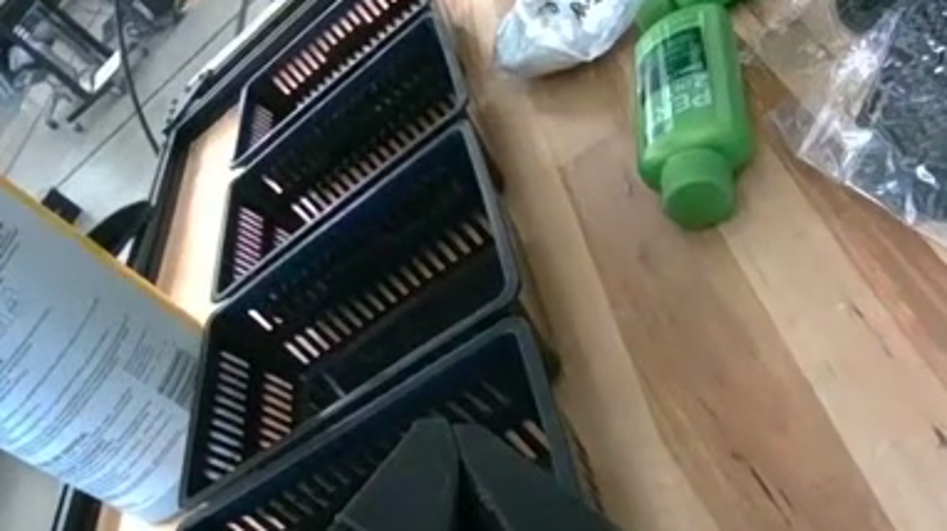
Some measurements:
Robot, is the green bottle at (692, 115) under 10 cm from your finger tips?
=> No.
